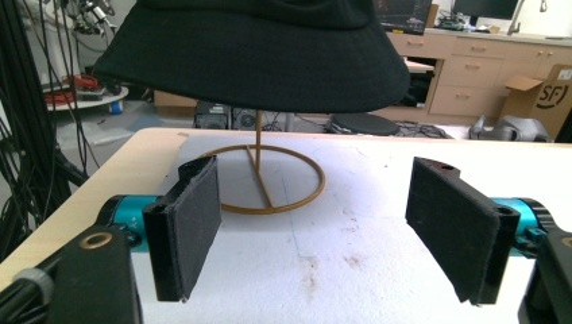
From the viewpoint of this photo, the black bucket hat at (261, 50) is 185mm away.
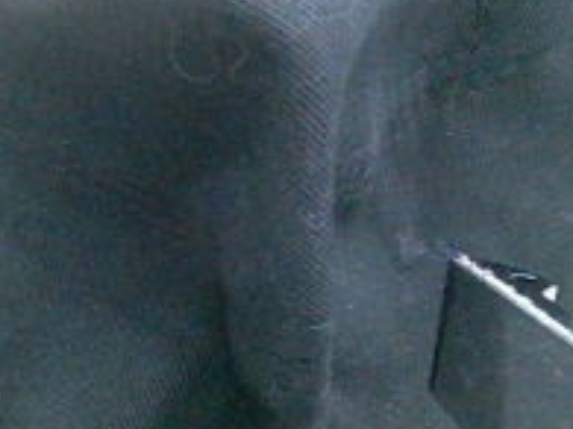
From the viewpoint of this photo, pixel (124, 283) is 127mm away.
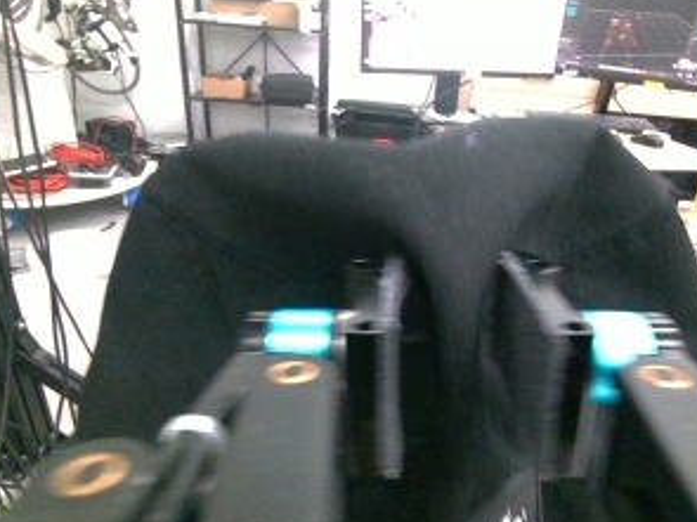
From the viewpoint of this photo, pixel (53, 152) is 2398mm away.
